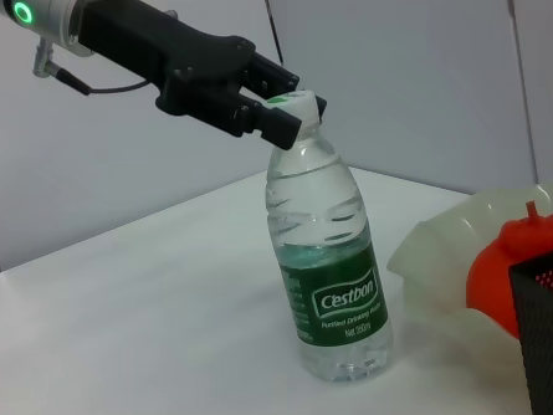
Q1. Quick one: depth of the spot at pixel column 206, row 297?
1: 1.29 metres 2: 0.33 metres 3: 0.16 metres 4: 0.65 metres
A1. 4

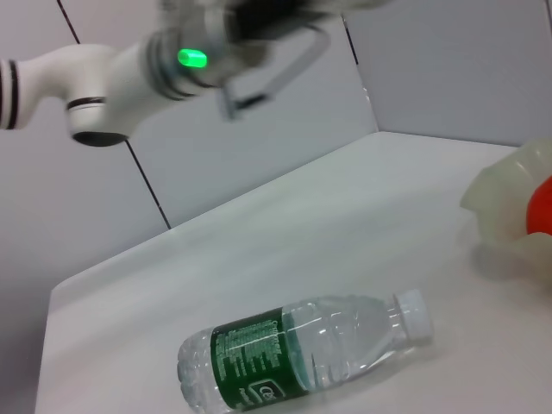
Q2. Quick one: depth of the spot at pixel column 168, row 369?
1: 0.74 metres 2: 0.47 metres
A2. 2

